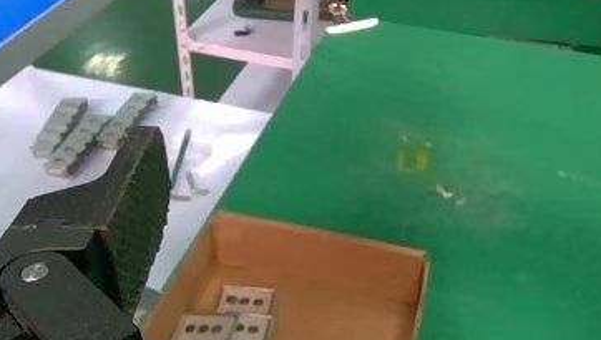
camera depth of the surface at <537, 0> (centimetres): 135.8
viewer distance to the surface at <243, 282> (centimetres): 60.5
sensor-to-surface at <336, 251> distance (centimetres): 58.6
